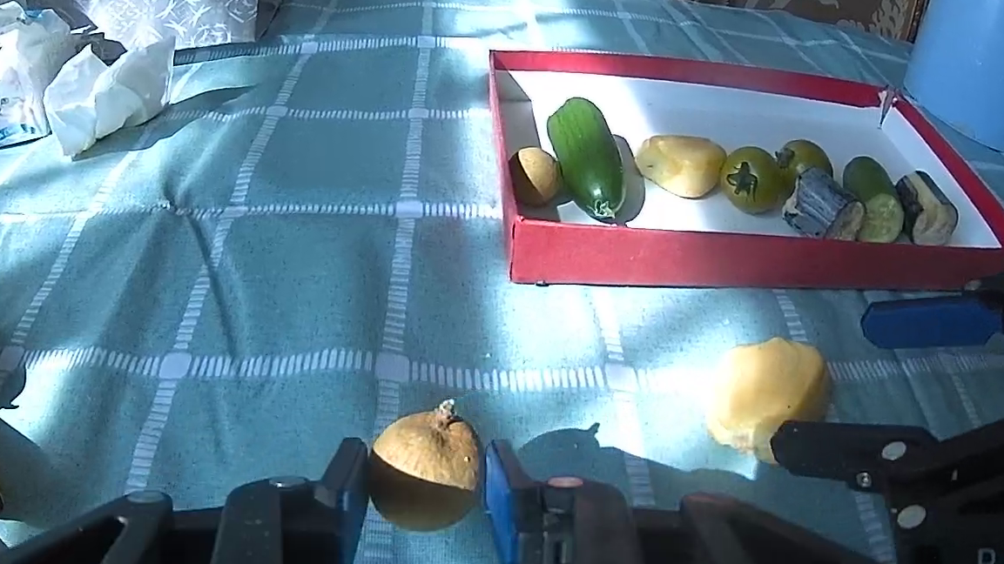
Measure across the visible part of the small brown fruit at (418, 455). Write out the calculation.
Real size ≈ 2.7 cm
Edge pixels: (404, 416), (446, 527)
Apparent size = √((446 - 404)² + (527 - 416)²) = 119 px
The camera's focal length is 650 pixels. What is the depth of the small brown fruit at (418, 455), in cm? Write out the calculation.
Distance = focal length × real size / apparent size = 650 × 2.7 / 119 = 14.7 cm
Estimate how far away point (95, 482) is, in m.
0.205
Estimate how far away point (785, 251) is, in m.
0.255
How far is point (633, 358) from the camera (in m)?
0.249
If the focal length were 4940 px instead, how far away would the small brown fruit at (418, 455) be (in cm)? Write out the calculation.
Distance = focal length × real size / apparent size = 4940 × 2.7 / 119 = 112.1 cm
